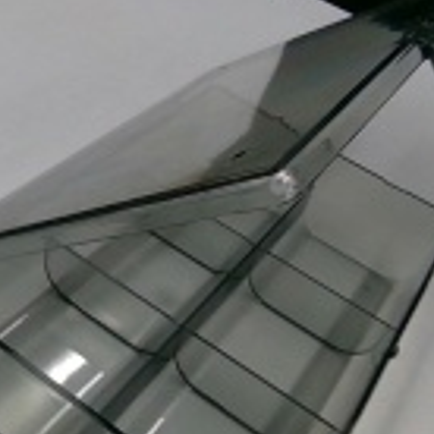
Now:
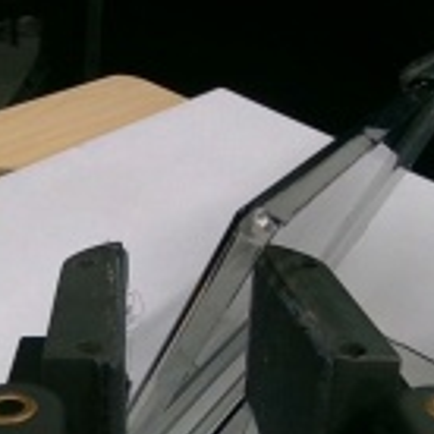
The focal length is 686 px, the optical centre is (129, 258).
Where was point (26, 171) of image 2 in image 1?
out of view
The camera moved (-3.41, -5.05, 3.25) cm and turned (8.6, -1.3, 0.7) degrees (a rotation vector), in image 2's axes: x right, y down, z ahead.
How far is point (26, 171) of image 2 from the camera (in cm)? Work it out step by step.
In image 1: out of view, so can't triangulate
Depth ≈ 42.4 cm
